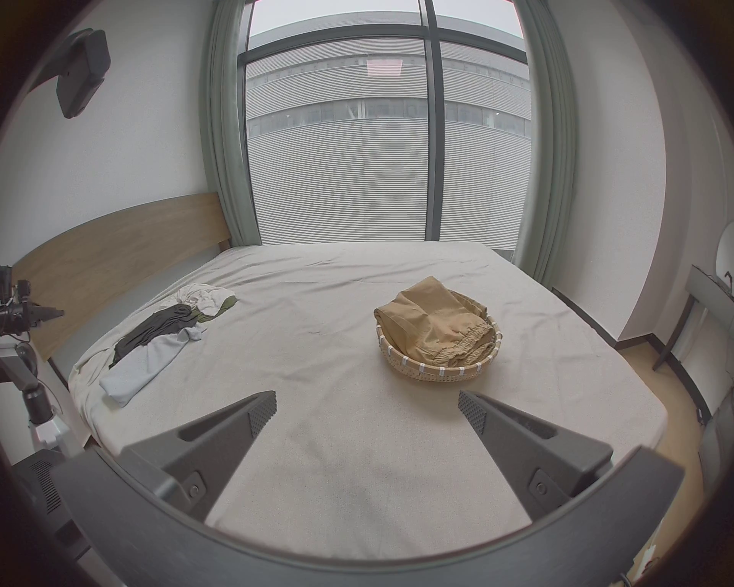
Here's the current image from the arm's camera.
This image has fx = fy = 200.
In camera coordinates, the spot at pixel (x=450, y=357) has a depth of 0.316 metres.
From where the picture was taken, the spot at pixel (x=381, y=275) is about 0.815 metres away.
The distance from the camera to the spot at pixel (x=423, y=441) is 0.259 metres.
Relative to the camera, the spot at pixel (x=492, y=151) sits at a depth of 1.029 metres.
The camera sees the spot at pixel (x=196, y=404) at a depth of 0.305 metres.
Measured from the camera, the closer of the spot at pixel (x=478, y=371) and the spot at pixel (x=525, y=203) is the spot at pixel (x=478, y=371).
